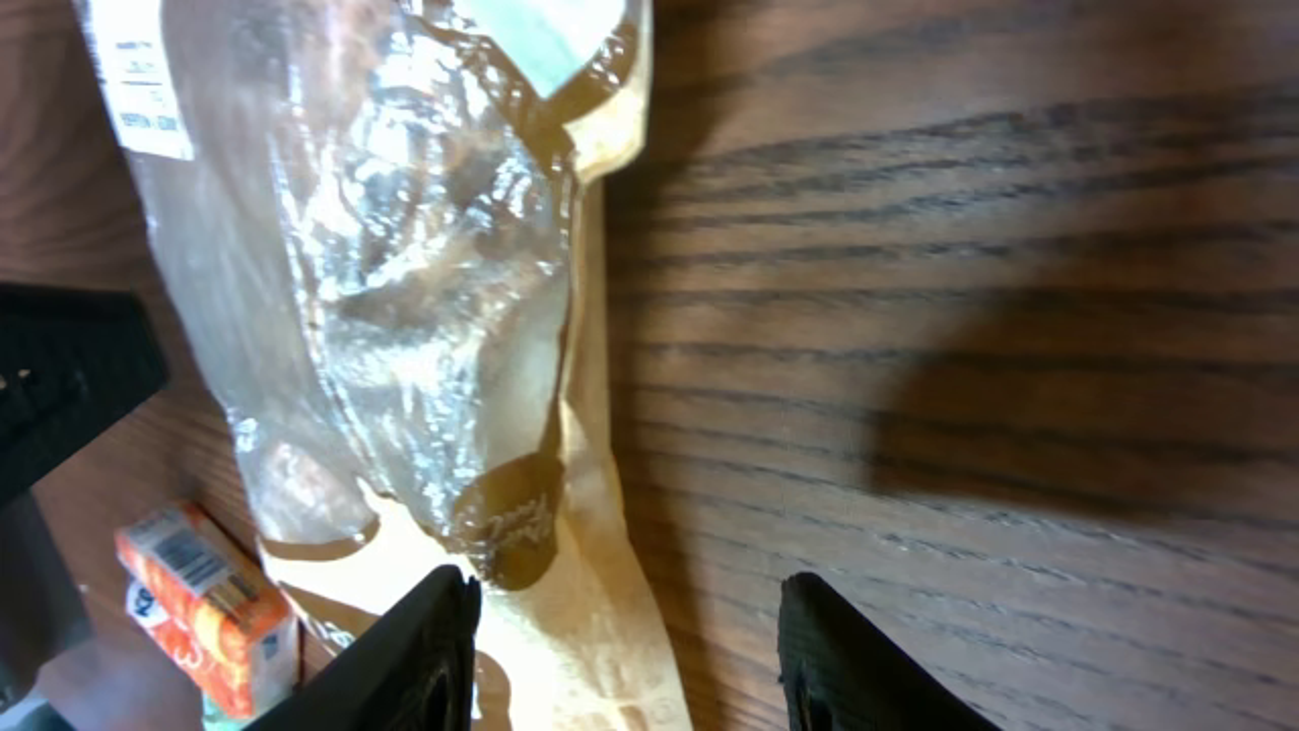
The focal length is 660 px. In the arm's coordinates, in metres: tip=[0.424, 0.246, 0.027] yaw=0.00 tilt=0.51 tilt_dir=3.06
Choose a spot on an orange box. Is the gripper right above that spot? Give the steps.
Orange box: pixel (203, 597)
Where the gripper would land: (731, 494)
Offset right in the picture ≈ -0.182 m
Offset up in the picture ≈ -0.091 m
Picture right, in the arm's axes = (cos(yaw), sin(yaw)) = (cos(0.00), sin(0.00)) = (1.000, 0.000)
Picture up, in the arm's axes = (-sin(yaw), cos(yaw)) = (0.000, 1.000)
Move = offset right × picture right + offset up × picture up = -0.182 × (1.000, 0.000) + (-0.091) × (0.000, 1.000) = (-0.182, -0.091) m
Target = tip + move = (0.424, 0.246) + (-0.182, -0.091) = (0.242, 0.155) m
Distance to move = √((-0.182)² + (-0.091)²) = 0.203 m
Lined up (within 0.02 m)? 0.203 ≥ 0.02, so no
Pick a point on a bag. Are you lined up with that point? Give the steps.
Bag: pixel (406, 264)
Where the gripper would land: (731, 494)
Offset right in the picture ≈ -0.036 m
Offset up in the picture ≈ 0.046 m
Picture right, in the arm's axes = (cos(yaw), sin(yaw)) = (cos(0.00), sin(0.00)) = (1.000, 0.000)
Picture up, in the arm's axes = (-sin(yaw), cos(yaw)) = (0.000, 1.000)
Move = offset right × picture right + offset up × picture up = -0.036 × (1.000, 0.000) + 0.046 × (0.000, 1.000) = (-0.036, 0.046) m
Target = tip + move = (0.424, 0.246) + (-0.036, 0.046) = (0.388, 0.292) m
Distance to move = √((-0.036)² + 0.046²) = 0.058 m
Lined up (within 0.02 m)? 0.058 ≥ 0.02, so no
